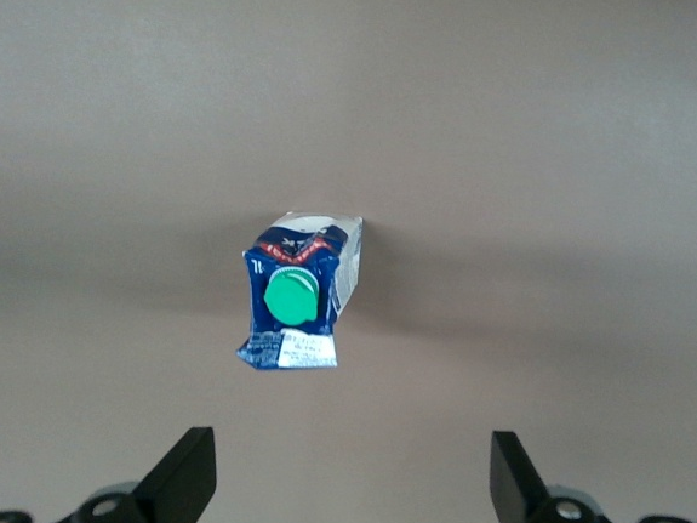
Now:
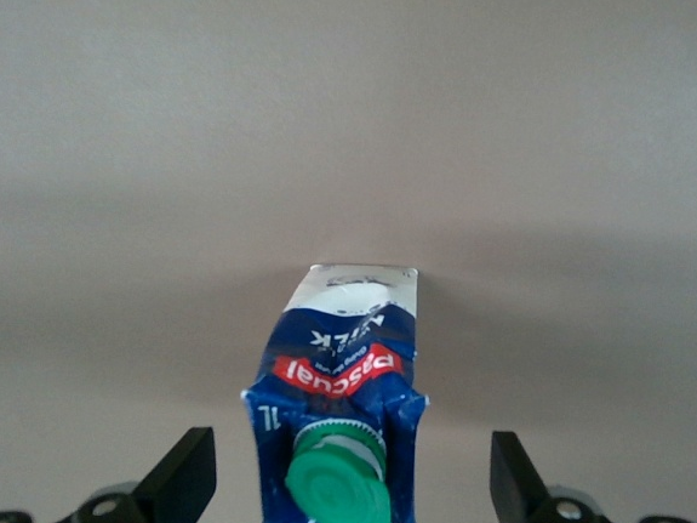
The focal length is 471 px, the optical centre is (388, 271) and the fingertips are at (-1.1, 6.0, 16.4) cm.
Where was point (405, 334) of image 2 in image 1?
[338, 238]
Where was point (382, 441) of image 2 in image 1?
[316, 280]
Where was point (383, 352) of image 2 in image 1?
[321, 241]
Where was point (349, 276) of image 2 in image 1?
[311, 215]
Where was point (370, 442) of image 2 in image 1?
[309, 279]
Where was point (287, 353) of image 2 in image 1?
[268, 243]
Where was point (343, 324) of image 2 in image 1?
[303, 236]
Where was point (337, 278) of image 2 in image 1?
[302, 215]
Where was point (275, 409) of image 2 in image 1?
[260, 262]
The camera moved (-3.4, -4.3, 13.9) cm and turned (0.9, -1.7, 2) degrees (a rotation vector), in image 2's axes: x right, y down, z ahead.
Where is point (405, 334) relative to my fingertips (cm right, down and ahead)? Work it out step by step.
In image 1: (338, 238)
Lens distortion: small
With the camera's turn undone = (338, 238) rotated by (-0.9, 1.7, -2) degrees = (351, 247)
Parallax in y = 247 - 334 = -87 px
Pixels from centre = 247 - 271 = -24 px
Depth = (focal length · move down - pixels from centre · move ahead) / parallax = (471 · (-4.3) - (-24) · 13.9) / (-87) = (-2025.3 - (-333.6)) / (-87) = -1691.7 / (-87) = 19.4 cm
Right of the camera = (x - centre x) · depth / focal length = (405 - 388) · 19.4 / 471 = 0.7 cm
Down from the camera = (y - centre y) · depth / focal length = (334 - 271) · 19.4 / 471 = 2.6 cm
Offset = (right, down, depth) - fingertips = (0.7, 2.6, 19.4) - (-1.1, 6.0, 16.4) = (1.8, -3.4, 3.0) cm
Would closing now pinch that exact spot? no
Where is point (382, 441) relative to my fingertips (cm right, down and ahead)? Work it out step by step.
In image 1: (316, 280)
Lens distortion: small
With the camera's turn undone = (316, 280) rotated by (-0.9, 1.7, -2) degrees = (331, 290)
Parallax in y = 290 - 441 = -151 px
Pixels from centre = 290 - 271 = 19 px
Depth = (focal length · move down - pixels from centre · move ahead) / parallax = (471 · (-4.3) - 19 · 13.9) / (-151) = (-2025.3 - 264.1) / (-151) = -2289.4 / (-151) = 15.2 cm
Right of the camera = (x - centre x) · depth / focal length = (382 - 388) · 15.2 / 471 = -0.2 cm
Down from the camera = (y - centre y) · depth / focal length = (441 - 271) · 15.2 / 471 = 5.5 cm
Offset = (right, down, depth) - fingertips = (-0.2, 5.5, 15.2) - (-1.1, 6.0, 16.4) = (0.9, -0.5, -1.2) cm
Would closing now pinch that exact spot? yes
